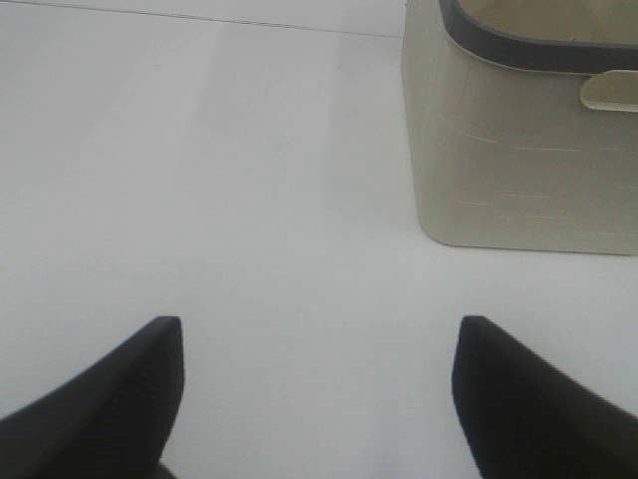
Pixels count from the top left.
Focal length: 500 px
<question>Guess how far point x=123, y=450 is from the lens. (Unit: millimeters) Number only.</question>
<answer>86</answer>
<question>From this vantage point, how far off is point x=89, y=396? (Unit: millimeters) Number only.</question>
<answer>81</answer>
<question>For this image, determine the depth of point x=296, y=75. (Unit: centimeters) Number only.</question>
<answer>62.5</answer>
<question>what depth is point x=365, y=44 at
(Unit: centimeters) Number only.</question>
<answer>67.6</answer>
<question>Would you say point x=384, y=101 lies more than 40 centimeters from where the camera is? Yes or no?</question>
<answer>Yes.</answer>
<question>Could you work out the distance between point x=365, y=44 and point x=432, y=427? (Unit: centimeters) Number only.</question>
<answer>50.3</answer>
